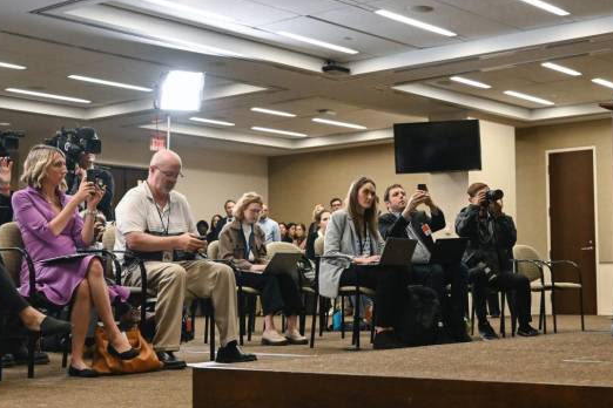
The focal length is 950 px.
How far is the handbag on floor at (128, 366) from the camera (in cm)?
480.5
